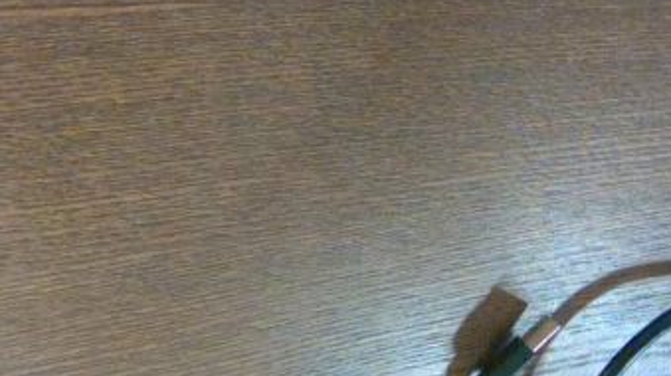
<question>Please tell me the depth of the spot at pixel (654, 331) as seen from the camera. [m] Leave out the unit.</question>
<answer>0.266</answer>
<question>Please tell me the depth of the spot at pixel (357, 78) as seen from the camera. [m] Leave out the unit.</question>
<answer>0.207</answer>
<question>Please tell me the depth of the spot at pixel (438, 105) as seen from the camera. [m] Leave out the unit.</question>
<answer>0.218</answer>
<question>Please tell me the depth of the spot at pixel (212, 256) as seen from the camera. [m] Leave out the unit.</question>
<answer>0.203</answer>
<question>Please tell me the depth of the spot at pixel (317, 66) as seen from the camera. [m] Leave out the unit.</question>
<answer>0.202</answer>
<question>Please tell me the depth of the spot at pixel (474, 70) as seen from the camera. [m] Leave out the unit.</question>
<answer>0.220</answer>
